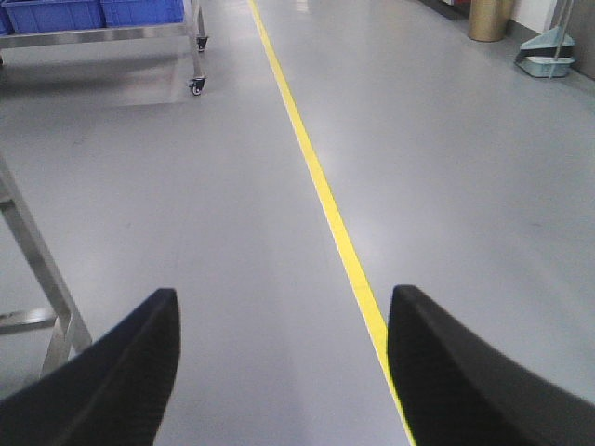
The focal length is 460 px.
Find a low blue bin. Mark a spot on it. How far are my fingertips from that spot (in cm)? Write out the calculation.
Where the fingertips would meet: at (288, 317), depth: about 12.0 cm
Low blue bin: at (123, 13), depth: about 241.7 cm
Forward = object depth - fingertip depth = 241.7 - 12.0 = 229.7 cm
Right of the fingertips: about -86.1 cm
Down from the fingertips: about -102.2 cm
Straight-line distance = sqrt(forward^2 + right^2 + down^2) = sqrt(229.7^2 + (-86.1)^2 + (-102.2)^2) = 265.7 cm
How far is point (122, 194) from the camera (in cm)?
188.4
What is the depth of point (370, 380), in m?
1.186
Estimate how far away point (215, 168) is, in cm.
201.7
